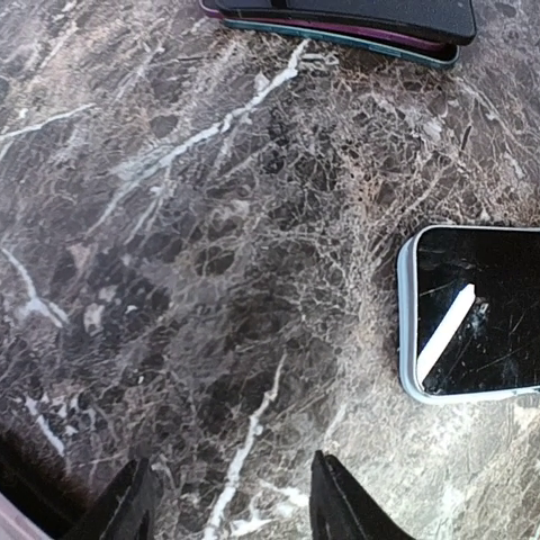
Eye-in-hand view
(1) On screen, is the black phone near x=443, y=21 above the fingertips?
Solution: Yes.
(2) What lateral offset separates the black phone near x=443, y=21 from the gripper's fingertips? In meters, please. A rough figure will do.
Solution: I'd say 0.11 m right.
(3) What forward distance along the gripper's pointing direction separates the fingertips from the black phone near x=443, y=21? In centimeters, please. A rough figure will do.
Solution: Around 13 cm to go.
